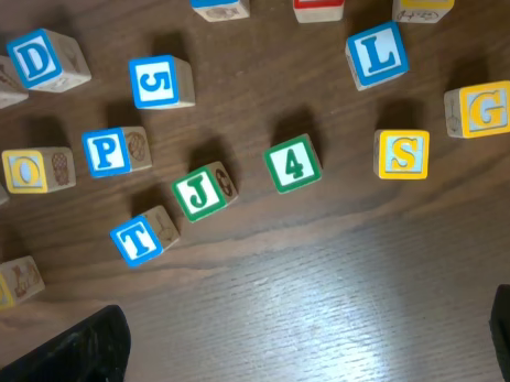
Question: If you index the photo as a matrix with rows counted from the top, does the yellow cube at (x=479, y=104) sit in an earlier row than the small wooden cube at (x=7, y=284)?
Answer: Yes

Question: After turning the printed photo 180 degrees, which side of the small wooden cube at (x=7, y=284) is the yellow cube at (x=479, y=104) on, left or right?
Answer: Left

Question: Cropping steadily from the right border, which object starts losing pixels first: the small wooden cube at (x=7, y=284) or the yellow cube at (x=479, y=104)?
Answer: The yellow cube

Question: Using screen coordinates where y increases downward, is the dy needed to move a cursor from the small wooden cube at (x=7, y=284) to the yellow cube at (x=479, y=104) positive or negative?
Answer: Negative

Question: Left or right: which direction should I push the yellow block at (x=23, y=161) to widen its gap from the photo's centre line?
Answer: Left

